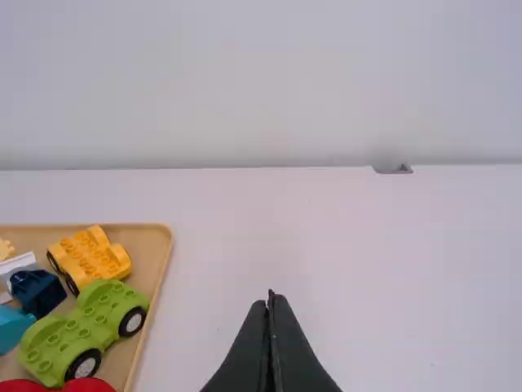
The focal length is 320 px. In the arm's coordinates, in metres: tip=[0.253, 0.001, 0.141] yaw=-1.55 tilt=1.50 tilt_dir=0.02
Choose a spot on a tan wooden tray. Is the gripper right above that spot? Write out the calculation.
Tan wooden tray: at (148, 246)
Spot straight below the gripper: below the picture
Gap right in the picture ≈ -0.147 m
Gap up in the picture ≈ 0.240 m
Picture right, in the arm's axes = (cos(yaw), sin(yaw)) = (cos(-1.55), sin(-1.55)) = (0.021, -1.000)
Picture up, in the arm's axes = (-sin(yaw), cos(yaw)) = (1.000, 0.021)
Move = gap right × picture right + gap up × picture up = -0.147 × (0.021, -1.000) + 0.240 × (1.000, 0.021) = (0.237, 0.152) m
Goal = tip + move = (0.253, 0.001) + (0.237, 0.152) = (0.490, 0.153) m
Length of the move = √(0.237² + 0.152²) = 0.282 m
Lined up (within 0.02 m)? 0.282 ≥ 0.02, so no
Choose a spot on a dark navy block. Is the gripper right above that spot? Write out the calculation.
Dark navy block: at (37, 292)
Spot straight below the gripper: below the picture
Gap right in the picture ≈ -0.212 m
Gap up in the picture ≈ 0.140 m
Picture right, in the arm's axes = (cos(yaw), sin(yaw)) = (cos(-1.55), sin(-1.55)) = (0.021, -1.000)
Picture up, in the arm's axes = (-sin(yaw), cos(yaw)) = (1.000, 0.021)
Move = gap right × picture right + gap up × picture up = -0.212 × (0.021, -1.000) + 0.140 × (1.000, 0.021) = (0.136, 0.215) m
Goal = tip + move = (0.253, 0.001) + (0.136, 0.215) = (0.389, 0.216) m
Length of the move = √(0.136² + 0.215²) = 0.254 m
Lined up (within 0.02 m)? 0.254 ≥ 0.02, so no
